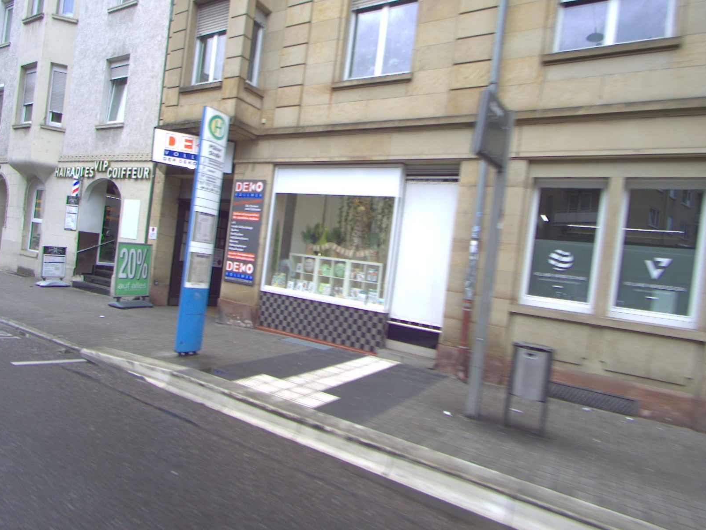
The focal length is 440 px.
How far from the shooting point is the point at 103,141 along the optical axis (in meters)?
12.4

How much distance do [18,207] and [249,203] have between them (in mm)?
10587

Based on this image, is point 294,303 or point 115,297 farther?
point 115,297

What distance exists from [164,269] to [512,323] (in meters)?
8.62

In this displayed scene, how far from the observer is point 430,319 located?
7.53 m

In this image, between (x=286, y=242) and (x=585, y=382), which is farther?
(x=286, y=242)

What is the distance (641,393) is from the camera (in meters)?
5.77

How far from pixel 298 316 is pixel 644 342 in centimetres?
568

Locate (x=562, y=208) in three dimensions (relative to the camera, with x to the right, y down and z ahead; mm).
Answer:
(5199, -1345, 10970)

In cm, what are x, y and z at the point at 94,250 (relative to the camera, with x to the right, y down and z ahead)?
(-785, -42, 1305)

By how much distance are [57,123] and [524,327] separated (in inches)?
579

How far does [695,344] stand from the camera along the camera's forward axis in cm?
557

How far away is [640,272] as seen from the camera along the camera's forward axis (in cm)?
617

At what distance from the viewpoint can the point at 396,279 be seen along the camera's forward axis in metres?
7.89

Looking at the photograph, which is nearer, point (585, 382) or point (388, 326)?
point (585, 382)

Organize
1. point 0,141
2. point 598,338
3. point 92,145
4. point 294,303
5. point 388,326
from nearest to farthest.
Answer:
point 598,338, point 388,326, point 294,303, point 92,145, point 0,141

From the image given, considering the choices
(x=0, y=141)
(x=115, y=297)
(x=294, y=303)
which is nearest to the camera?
(x=294, y=303)

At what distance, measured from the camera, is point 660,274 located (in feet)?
19.7

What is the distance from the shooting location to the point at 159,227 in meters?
11.0

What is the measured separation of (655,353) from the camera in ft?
18.8

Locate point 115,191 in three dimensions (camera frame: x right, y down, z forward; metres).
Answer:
(-7.42, -2.21, 13.51)

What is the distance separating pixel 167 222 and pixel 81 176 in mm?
3807

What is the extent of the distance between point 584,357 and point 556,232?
5464mm
